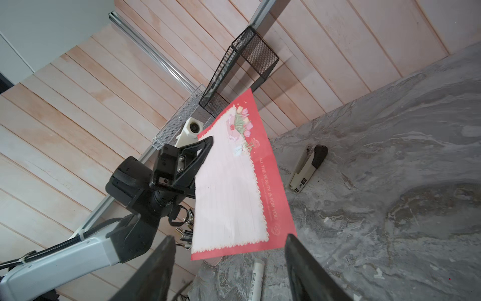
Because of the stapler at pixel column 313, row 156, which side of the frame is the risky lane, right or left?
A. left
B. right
B. right

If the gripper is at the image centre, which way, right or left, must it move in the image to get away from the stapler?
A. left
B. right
A. left

